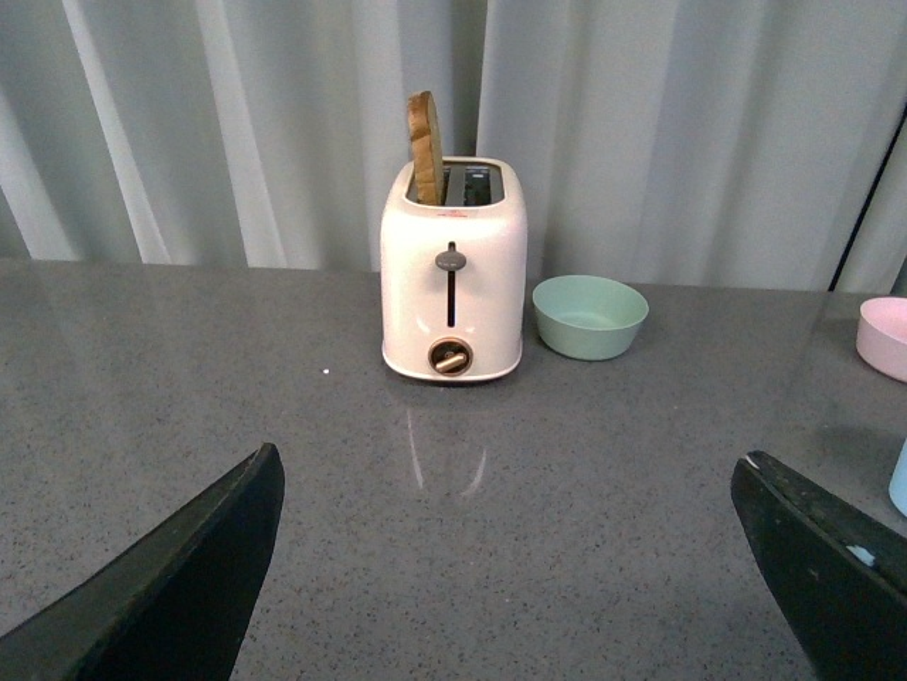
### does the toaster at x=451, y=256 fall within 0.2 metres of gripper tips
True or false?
false

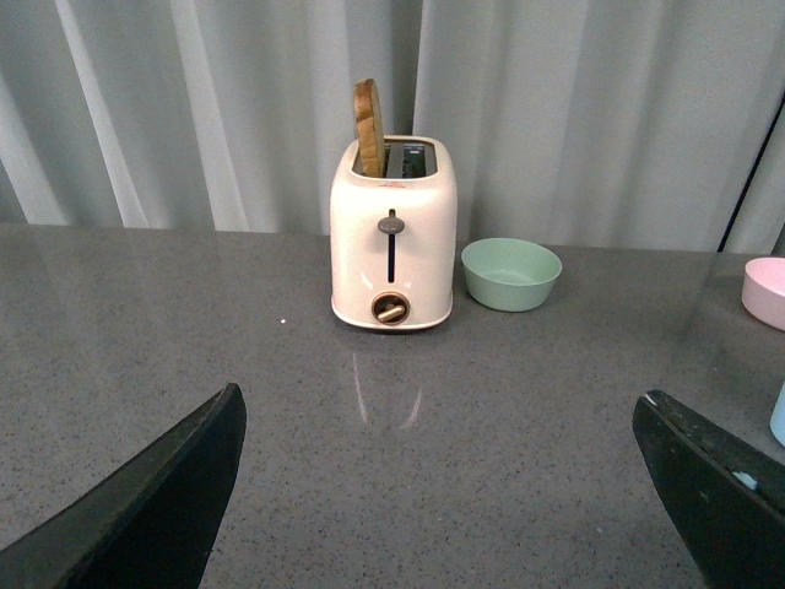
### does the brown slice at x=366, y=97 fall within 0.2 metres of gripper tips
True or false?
false

